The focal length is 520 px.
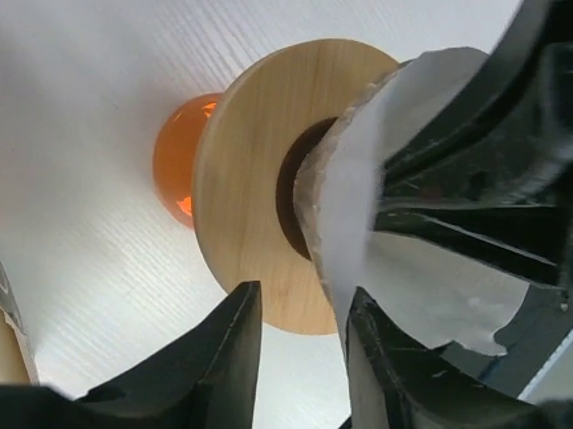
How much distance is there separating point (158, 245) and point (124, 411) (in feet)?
0.879

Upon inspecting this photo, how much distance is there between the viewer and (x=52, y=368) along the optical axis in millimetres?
310

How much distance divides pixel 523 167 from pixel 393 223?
0.076m

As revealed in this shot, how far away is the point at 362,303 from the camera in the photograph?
0.125 metres

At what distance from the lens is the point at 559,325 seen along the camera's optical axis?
50.7 cm

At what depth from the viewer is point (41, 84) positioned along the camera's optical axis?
0.929ft

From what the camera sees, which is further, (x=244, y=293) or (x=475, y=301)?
(x=475, y=301)

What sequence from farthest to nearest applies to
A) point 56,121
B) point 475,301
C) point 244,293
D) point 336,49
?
point 56,121
point 336,49
point 475,301
point 244,293

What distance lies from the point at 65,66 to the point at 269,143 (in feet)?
0.517

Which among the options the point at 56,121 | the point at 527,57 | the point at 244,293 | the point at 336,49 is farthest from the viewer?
the point at 56,121

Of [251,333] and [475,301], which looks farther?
[475,301]

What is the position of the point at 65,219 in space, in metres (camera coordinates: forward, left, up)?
(0.300, 0.127, -0.003)

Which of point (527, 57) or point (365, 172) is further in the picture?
point (365, 172)

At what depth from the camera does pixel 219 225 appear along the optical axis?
191 millimetres

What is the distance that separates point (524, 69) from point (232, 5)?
0.243m

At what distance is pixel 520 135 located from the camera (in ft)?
0.362

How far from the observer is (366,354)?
9.3cm

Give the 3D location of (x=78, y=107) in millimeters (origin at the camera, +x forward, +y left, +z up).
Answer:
(293, 116, 59)

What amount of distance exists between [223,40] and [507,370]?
1.293 feet

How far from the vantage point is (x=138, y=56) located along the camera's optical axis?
0.302m

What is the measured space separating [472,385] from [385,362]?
1.6 centimetres

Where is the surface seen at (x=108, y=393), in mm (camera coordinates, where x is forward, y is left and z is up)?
(74, 26, -26)

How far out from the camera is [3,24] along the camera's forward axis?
0.889 feet
